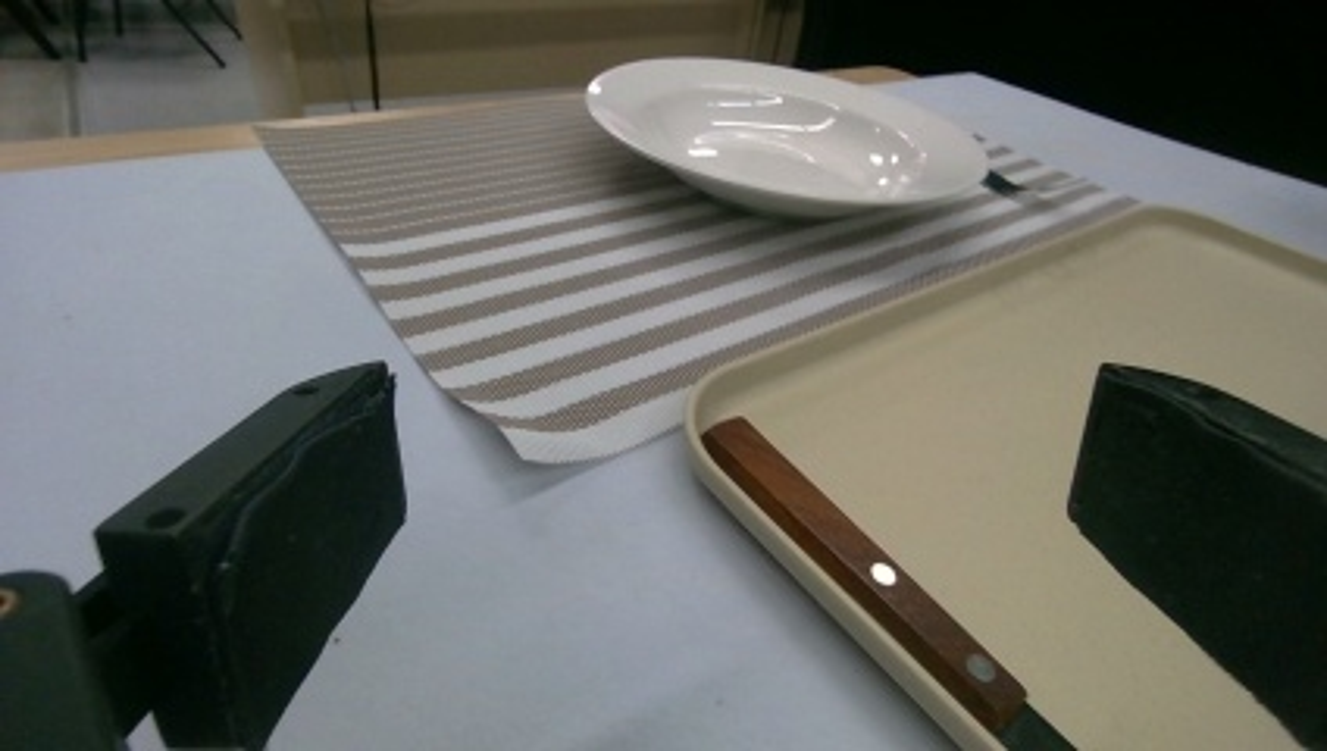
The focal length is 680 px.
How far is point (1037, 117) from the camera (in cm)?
56.8
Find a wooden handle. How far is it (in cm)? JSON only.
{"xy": [777, 486], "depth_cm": 17.9}
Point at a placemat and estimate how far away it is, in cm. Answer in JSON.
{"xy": [574, 283], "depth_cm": 27.3}
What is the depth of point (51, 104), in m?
2.120
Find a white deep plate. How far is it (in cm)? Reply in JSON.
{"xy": [799, 145], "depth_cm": 41.6}
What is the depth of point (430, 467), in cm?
18.9
